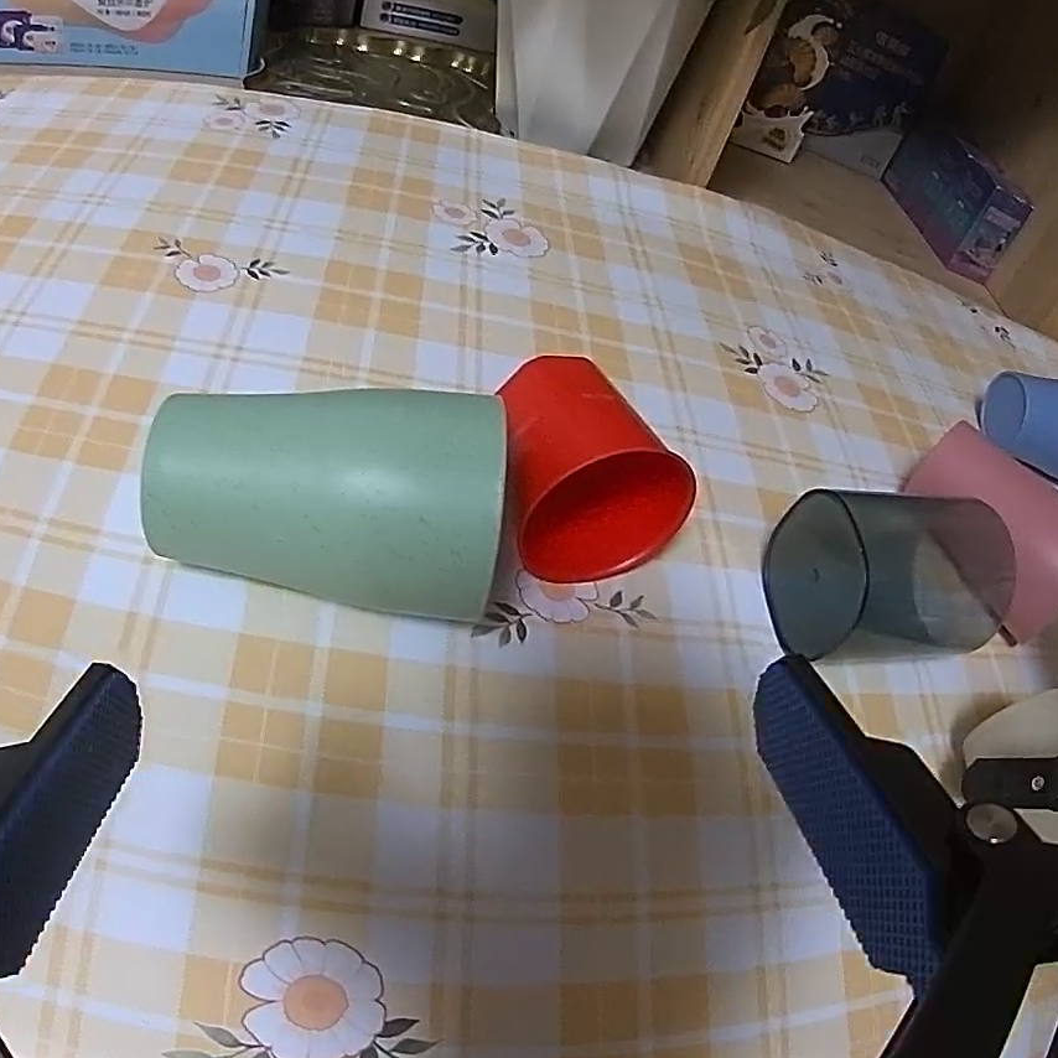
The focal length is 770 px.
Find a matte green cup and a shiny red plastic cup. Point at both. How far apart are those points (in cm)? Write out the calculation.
Matte green cup: at (356, 497), depth ≈ 21.0 cm
Shiny red plastic cup: at (603, 497), depth ≈ 29.0 cm
Offset across the image ≈ 8.6 cm
Depth offset = 29.0 − 21.0 = 8.0 cm
Straight-line distance = √(offset across the image² + depth offset²) = √(8.6² + 8.0²) = 11.7 cm
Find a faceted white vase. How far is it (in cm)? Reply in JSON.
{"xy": [589, 50], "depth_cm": 47.4}
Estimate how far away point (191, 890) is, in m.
0.178
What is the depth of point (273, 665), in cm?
23.1
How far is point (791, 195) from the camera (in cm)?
65.8
